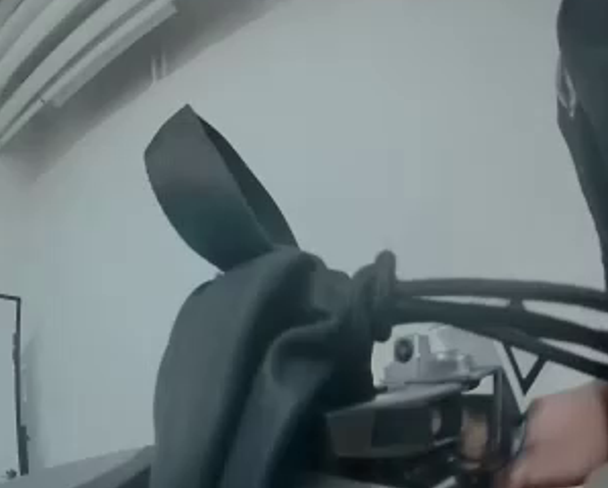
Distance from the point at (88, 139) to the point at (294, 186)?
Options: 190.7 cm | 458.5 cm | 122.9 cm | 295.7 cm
122.9 cm
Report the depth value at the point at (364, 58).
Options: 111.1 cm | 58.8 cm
111.1 cm
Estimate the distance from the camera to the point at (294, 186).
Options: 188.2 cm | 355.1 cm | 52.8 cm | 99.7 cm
99.7 cm
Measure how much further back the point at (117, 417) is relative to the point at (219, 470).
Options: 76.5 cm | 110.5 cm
76.5 cm
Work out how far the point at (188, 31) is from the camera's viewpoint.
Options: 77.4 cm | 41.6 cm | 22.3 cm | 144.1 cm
144.1 cm
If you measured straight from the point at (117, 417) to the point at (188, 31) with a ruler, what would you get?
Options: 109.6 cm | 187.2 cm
187.2 cm
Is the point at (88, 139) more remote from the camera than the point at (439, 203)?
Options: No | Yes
Yes
